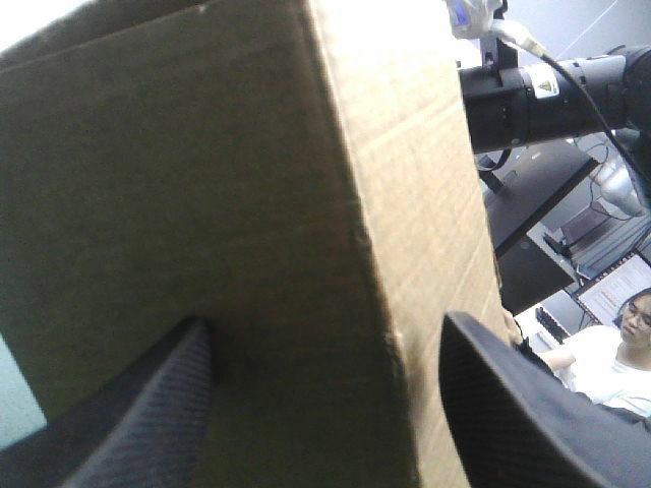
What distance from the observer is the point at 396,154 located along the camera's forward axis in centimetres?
12.3

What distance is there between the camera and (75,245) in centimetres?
12.3

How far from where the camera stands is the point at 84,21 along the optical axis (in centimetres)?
10.4

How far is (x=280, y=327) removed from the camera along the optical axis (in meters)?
0.112

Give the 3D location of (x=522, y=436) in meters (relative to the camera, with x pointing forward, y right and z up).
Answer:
(0.077, 0.030, -0.033)

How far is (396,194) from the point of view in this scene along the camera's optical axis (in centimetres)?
11.9

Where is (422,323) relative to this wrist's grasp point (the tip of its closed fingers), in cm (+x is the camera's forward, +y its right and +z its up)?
(0.5, 2.4, 0.5)

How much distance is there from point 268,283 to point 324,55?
1.91 inches

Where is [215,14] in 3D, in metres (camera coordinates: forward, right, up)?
(0.094, -0.020, 0.038)

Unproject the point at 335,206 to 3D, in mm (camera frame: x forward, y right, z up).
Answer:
(99, 3, 2)

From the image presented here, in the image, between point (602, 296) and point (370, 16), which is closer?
point (370, 16)

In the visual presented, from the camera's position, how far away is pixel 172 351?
0.318 ft

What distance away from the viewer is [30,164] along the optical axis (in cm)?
11.9

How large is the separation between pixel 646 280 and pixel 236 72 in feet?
8.923

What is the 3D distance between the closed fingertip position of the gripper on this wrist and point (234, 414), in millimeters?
28

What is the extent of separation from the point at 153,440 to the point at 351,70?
7.7cm

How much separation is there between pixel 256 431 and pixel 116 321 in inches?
1.74

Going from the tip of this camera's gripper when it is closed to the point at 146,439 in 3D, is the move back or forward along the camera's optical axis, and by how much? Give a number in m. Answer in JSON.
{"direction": "back", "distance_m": 0.039}

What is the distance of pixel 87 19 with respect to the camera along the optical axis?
104mm

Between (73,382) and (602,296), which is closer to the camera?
(73,382)

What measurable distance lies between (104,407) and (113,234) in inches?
1.93

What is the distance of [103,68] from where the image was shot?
0.106m

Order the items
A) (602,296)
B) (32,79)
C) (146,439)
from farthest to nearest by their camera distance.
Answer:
1. (602,296)
2. (32,79)
3. (146,439)

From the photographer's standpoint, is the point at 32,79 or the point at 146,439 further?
the point at 32,79

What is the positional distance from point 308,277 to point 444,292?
0.058 m

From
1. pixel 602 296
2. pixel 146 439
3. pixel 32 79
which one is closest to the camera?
pixel 146 439

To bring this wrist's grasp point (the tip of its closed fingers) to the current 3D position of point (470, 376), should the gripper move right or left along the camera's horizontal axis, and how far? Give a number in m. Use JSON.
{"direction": "right", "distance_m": 0.028}
